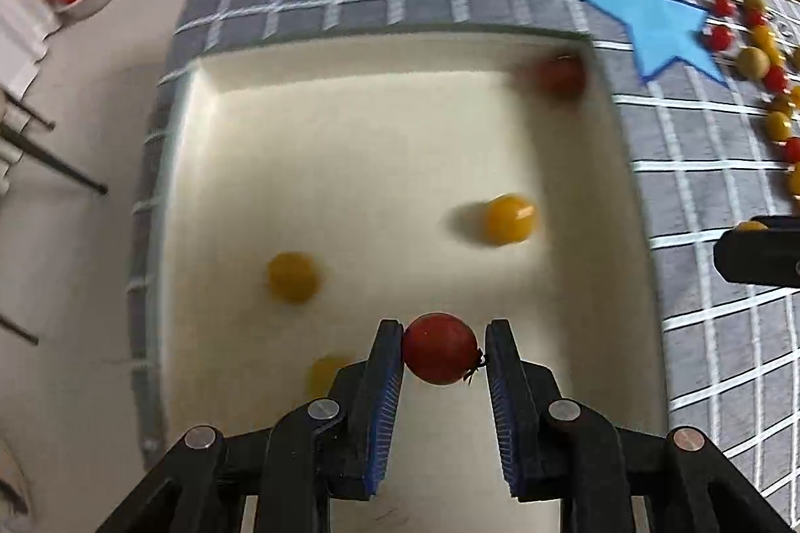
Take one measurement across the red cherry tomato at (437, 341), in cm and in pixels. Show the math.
Real span ~ 2.1 cm
Edge pixels: (429, 313), (450, 384)
Apparent span = sqrt((450 - 429)**2 + (384 - 313)**2) = 74 px
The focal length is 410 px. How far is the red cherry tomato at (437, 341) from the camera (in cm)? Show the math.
Depth = focal length * real span / apparent span = 410 * 2.1 / 74 = 11.6 cm
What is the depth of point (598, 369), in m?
0.171
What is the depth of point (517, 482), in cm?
6.6
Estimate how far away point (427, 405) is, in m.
0.161
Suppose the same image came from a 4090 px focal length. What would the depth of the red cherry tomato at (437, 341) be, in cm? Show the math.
Depth = focal length * real span / apparent span = 4090 * 2.1 / 74 = 116.1 cm
